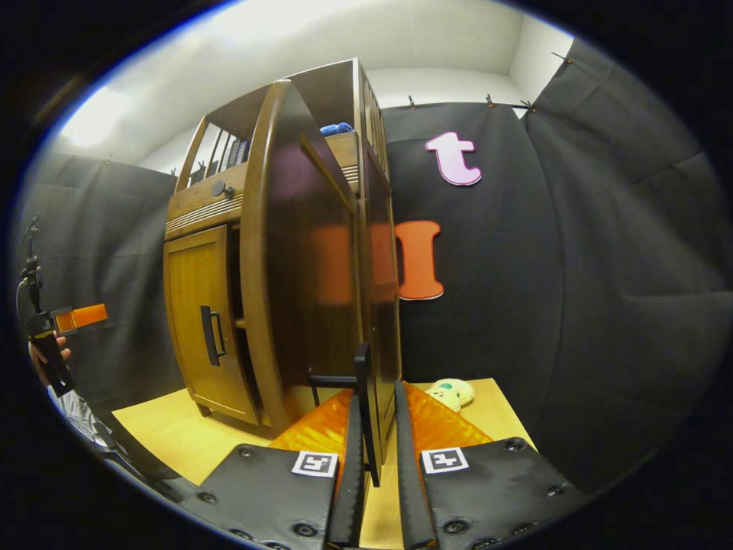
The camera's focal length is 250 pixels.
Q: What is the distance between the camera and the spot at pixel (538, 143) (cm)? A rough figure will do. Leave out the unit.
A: 73
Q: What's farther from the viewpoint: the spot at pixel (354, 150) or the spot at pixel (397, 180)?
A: spot at pixel (397, 180)
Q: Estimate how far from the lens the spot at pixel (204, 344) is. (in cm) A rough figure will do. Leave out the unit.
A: 47
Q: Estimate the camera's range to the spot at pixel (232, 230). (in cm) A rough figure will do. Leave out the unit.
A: 47
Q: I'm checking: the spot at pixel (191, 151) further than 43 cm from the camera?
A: yes
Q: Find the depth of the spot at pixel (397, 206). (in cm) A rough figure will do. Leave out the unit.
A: 89
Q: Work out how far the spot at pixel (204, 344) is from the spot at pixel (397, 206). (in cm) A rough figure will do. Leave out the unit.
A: 82
